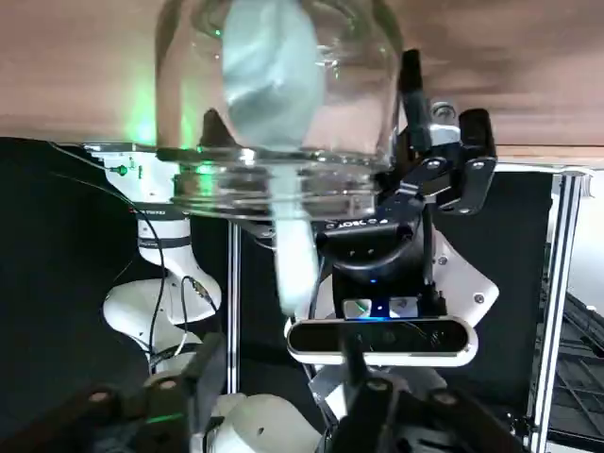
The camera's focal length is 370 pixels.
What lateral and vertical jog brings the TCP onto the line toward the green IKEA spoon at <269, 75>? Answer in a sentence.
Aligning the claw with the green IKEA spoon at <269, 75> in the tool frame takes 0.1 cm to the left and 10.0 cm up.
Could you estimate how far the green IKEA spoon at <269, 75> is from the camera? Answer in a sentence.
Along the camera's viewing axis, the green IKEA spoon at <269, 75> is 10.1 cm out.
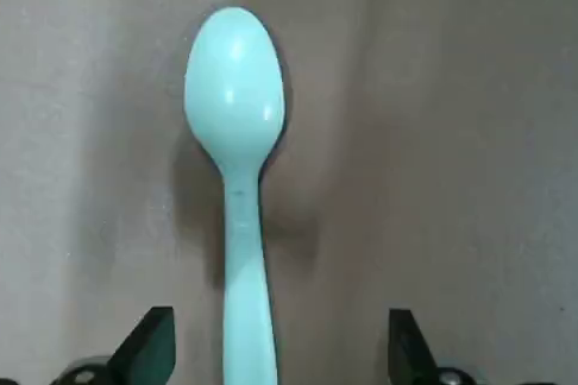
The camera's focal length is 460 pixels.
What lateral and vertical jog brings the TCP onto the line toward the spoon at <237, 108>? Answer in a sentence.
Aligning the claw with the spoon in the tool frame takes 1.5 cm to the left and 7.2 cm up.
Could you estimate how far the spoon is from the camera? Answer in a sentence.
Along the camera's viewing axis, the spoon is 15.0 cm out.
